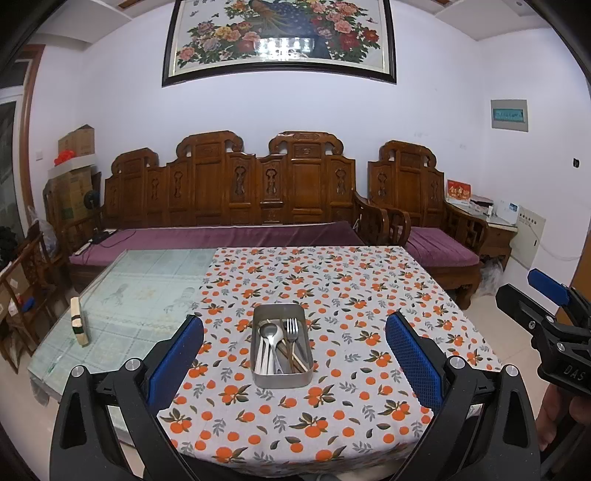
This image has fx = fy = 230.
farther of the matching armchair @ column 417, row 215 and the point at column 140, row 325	the matching armchair @ column 417, row 215
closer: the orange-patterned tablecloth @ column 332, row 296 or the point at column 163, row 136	the orange-patterned tablecloth @ column 332, row 296
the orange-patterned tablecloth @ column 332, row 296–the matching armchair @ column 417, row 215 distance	1.324 meters
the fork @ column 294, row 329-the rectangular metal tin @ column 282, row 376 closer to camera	the rectangular metal tin
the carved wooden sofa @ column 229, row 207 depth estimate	1.541 meters
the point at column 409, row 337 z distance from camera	0.088 meters
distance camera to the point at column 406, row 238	1.073 meters
